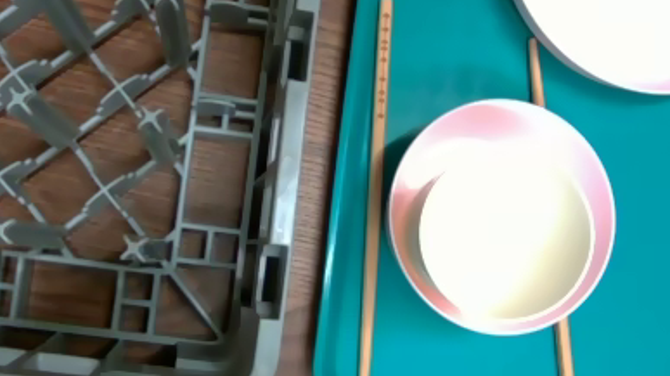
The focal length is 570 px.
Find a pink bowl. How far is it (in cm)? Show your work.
Location: (501, 215)
Edges: (464, 105), (539, 330)
Apparent size = sqrt((539 - 464)^2 + (330 - 105)^2) = 237 px
True size ≈ 11.8 cm
Distance = focal length * true size / apparent size = 570 * 11.8 / 237 = 28.4 cm
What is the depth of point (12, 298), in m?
0.295
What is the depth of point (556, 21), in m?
0.334
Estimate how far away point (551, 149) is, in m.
0.288
